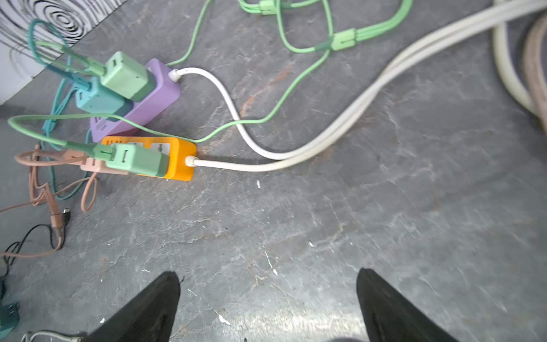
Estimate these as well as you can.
Question: So is the spot at 428,312 further from the camera than 30 centimetres, would you say? (yes/no)
Answer: No

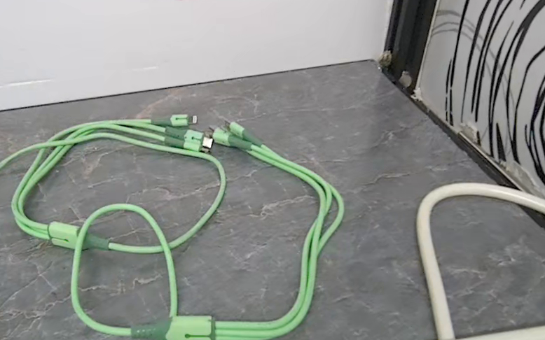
Question: So is the spot at 333,180 further from the camera than 20 centimetres, would you say? (yes/no)
Answer: Yes

